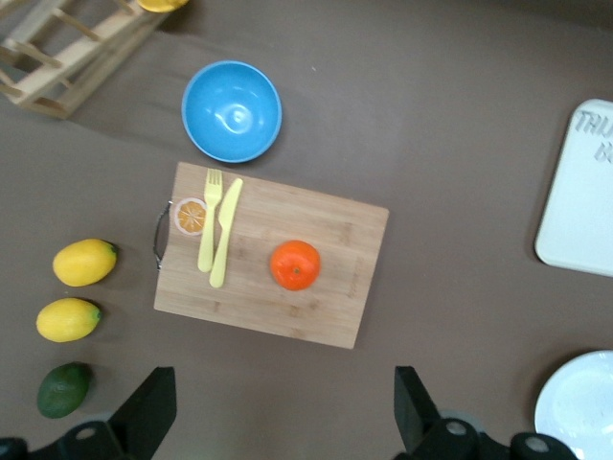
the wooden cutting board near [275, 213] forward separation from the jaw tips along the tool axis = 41.3 cm.
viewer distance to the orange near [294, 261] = 52.8 cm.
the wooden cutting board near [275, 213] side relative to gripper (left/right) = Left.
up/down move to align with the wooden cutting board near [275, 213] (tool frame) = 5.8 cm up.
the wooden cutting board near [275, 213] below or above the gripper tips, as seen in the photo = Above.
